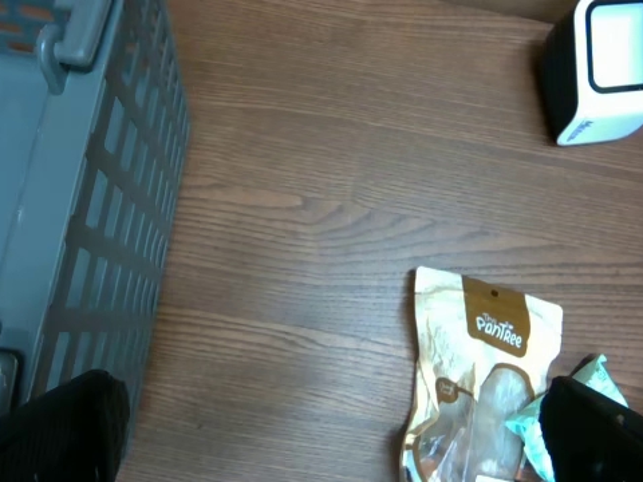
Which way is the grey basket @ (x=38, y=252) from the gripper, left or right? The grey basket @ (x=38, y=252)? left.
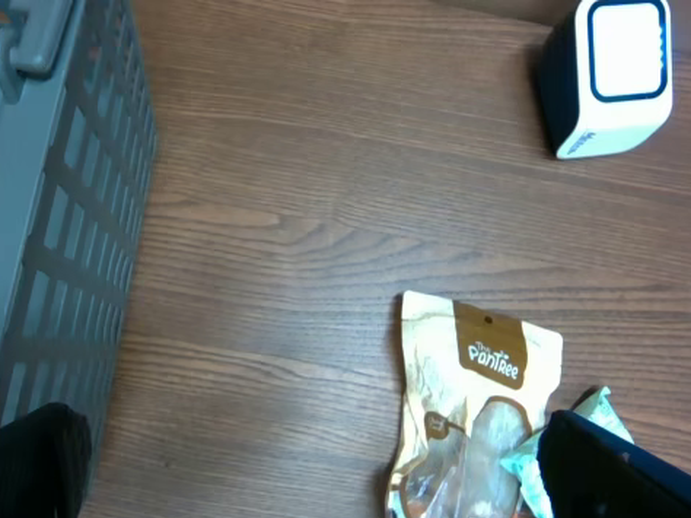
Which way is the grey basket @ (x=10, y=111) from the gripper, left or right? The grey basket @ (x=10, y=111)? left.
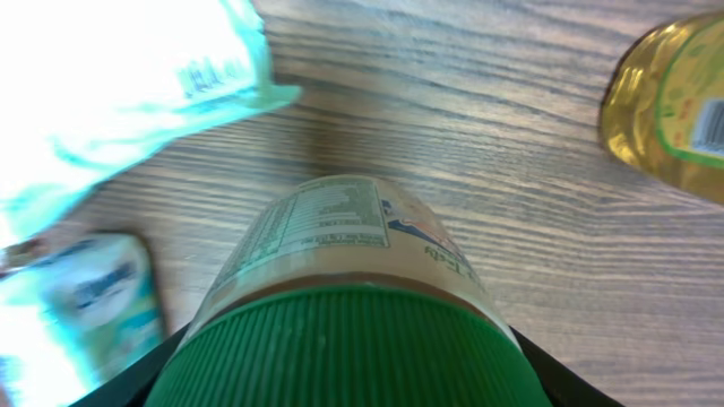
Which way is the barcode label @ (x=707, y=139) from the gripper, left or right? The barcode label @ (x=707, y=139)? right.
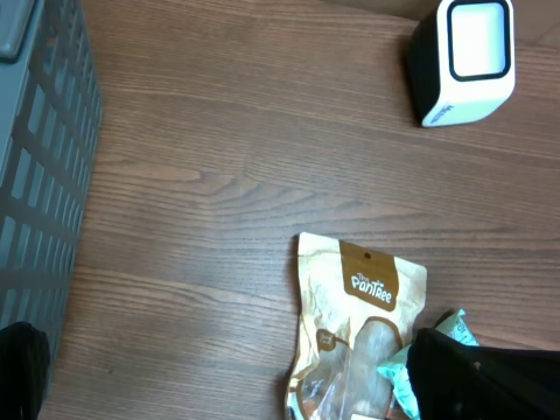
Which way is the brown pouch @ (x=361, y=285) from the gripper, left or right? The brown pouch @ (x=361, y=285)? right.
